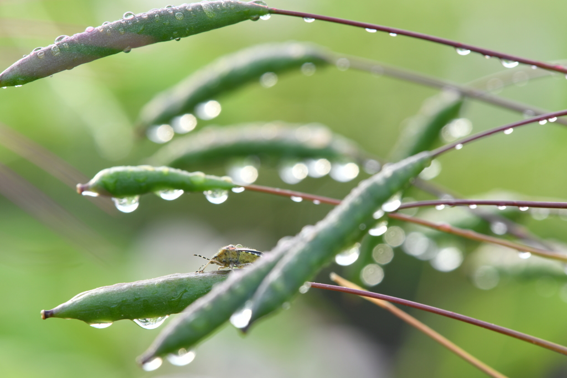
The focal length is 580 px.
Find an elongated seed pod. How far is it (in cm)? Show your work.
Location: (258, 145)
Opposite edges: (149, 159), (365, 152)
Apparent size = sqrt((365 - 149)^2 + (159 - 152)^2) = 216 px
Real size: about 3.7 cm
Depth = focal length * real size / apparent size = 580 * 3.7 / 216 = 9.9 cm
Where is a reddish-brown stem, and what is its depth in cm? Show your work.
Location: (293, 193)
Opposite edges: (242, 186), (339, 202)
Apparent size = sqrt((339 - 242)^2 + (202 - 186)^2) = 98 px
Real size: about 1.3 cm
Depth = focal length * real size / apparent size = 580 * 1.3 / 98 = 7.7 cm
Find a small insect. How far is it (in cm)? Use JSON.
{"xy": [232, 257], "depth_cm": 7.5}
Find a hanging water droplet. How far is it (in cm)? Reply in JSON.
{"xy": [150, 322], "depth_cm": 6.2}
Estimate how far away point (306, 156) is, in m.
0.100
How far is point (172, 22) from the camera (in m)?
0.061
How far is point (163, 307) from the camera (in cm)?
5.9
